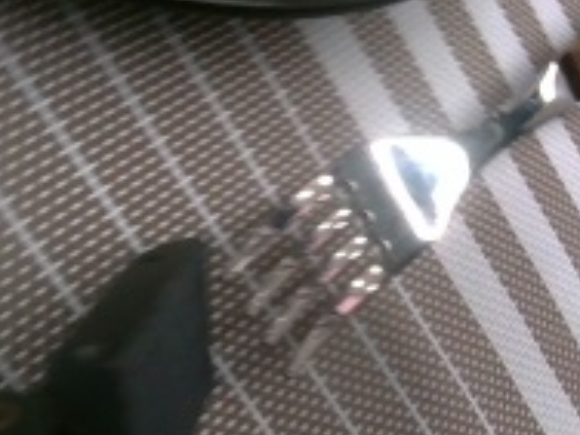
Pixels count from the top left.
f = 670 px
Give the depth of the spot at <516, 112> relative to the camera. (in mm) I'd say 147 mm.
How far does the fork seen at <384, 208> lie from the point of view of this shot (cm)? Looks like 13.0 cm.
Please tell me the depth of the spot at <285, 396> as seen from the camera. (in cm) Approximately 11.2 cm.
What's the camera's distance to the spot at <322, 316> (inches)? I'd estimate 4.7 in.
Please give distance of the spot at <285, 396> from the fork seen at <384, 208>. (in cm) Around 4.1 cm, point to point.
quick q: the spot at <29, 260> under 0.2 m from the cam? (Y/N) Y.
